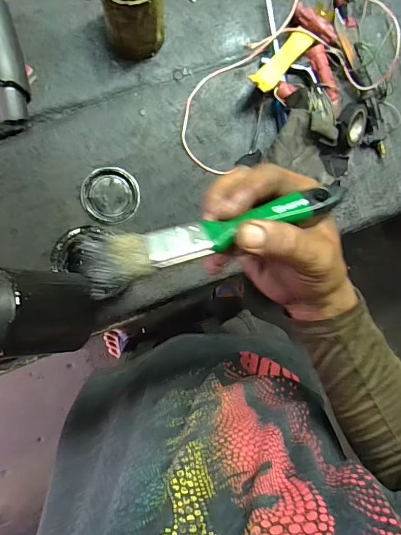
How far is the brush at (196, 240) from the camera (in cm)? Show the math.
Edge pixels: (81, 257), (342, 200)
Physical size across the view ~ 16.4 cm
Size in pixels = sqrt((342 - 81)**2 + (257 - 200)**2) = 267 px
Focal length ~ 390 px
Distance = focal length * physical size / size in pixels = 390 * 16.4 / 267 = 24.0 cm
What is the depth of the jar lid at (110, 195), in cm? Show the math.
Edge pixels: (79, 195), (140, 195)
Physical size across the view ~ 8.4 cm
Size in pixels = 140 - 79 = 61 px
Distance = focal length * physical size / size in pixels = 390 * 8.4 / 61 = 53.7 cm
